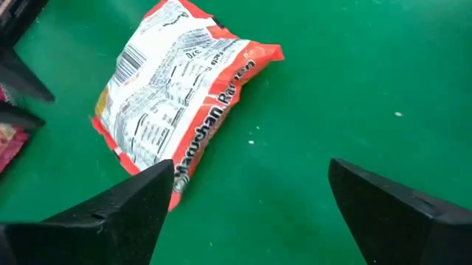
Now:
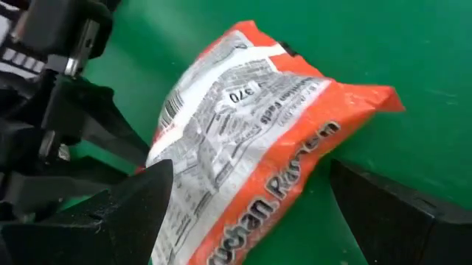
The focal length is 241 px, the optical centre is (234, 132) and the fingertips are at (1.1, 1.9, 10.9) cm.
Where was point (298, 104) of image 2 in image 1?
[233, 52]
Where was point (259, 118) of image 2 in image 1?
[210, 62]
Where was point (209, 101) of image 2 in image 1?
[171, 57]
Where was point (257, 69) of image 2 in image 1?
[200, 35]
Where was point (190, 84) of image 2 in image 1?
[149, 41]
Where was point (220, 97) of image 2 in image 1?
[179, 54]
